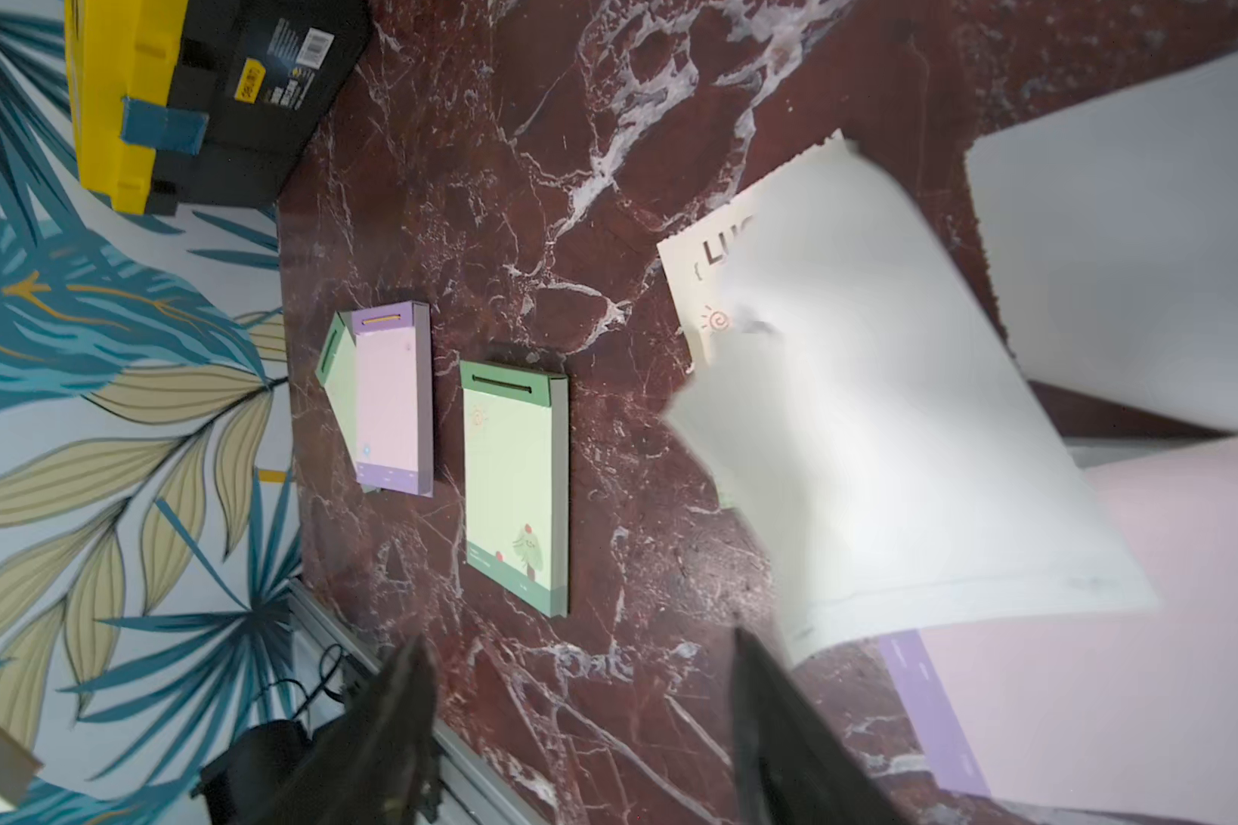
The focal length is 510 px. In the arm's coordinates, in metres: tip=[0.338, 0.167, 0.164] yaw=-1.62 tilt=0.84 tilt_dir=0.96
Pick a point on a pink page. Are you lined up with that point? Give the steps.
Pink page: pixel (1125, 713)
Spot straight below the gripper: (838, 486)
Gap right in the image ≈ 0.081 m
Gap up in the image ≈ -0.042 m
Image right, in the arm's axes = (cos(yaw), sin(yaw)) = (cos(-1.62), sin(-1.62)) = (-0.049, -0.999)
Image up, in the arm's axes = (-sin(yaw), cos(yaw)) = (0.999, -0.049)
Move = gap right * image right + gap up * image up = 0.081 * (-0.049, -0.999) + (-0.042) * (0.999, -0.049) = (-0.046, -0.079) m
Target = tip + move = (0.338, 0.167) + (-0.046, -0.079) = (0.292, 0.088) m
Length of the move = sqrt((-0.046)^2 + (-0.079)^2) = 0.091 m
Lined up (within 0.02 m)? 0.091 >= 0.02, so no
